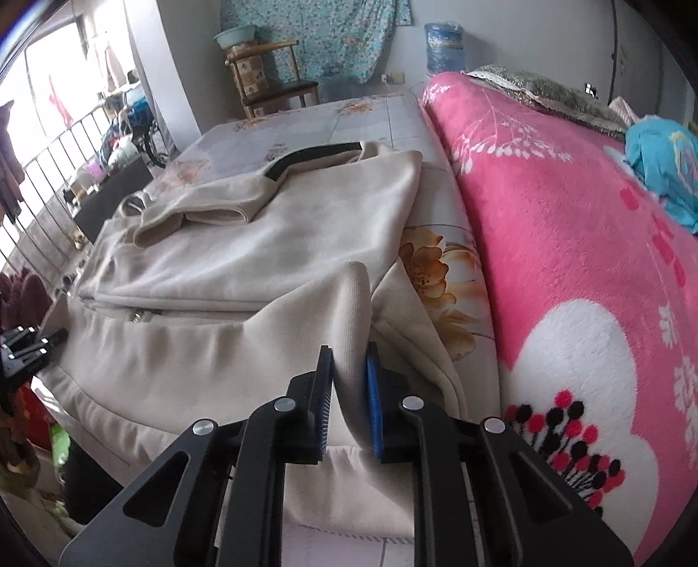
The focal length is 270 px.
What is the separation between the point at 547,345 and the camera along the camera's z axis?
125 mm

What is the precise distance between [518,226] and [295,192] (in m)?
0.21

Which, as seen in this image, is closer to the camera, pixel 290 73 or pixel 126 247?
pixel 126 247

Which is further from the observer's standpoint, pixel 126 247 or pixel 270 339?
pixel 126 247

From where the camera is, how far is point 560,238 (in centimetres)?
15.6

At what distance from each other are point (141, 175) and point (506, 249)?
5.700ft

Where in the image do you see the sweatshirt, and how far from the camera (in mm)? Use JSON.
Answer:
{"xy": [271, 244], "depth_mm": 199}

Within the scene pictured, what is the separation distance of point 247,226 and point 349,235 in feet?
0.34

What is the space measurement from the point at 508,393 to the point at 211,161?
0.56 m

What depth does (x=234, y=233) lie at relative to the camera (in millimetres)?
235

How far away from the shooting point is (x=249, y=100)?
111.9cm

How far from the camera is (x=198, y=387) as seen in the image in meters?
0.16

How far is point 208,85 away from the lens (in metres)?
1.26

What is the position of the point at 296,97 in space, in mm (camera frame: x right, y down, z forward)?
(-350, -1362, 1539)

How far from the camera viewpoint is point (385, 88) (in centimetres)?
150.4

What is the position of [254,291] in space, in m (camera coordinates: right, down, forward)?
(-0.063, 0.002, 0.179)

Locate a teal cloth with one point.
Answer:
[663,170]

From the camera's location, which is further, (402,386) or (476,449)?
(402,386)

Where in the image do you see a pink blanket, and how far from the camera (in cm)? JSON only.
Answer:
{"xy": [567, 262], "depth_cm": 14.4}

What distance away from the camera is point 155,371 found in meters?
0.16
